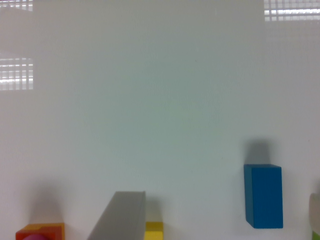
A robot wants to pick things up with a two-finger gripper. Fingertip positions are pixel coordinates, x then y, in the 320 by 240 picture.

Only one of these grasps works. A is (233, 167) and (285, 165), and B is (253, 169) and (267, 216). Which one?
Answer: A

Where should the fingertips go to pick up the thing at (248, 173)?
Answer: [[235, 192], [285, 192]]

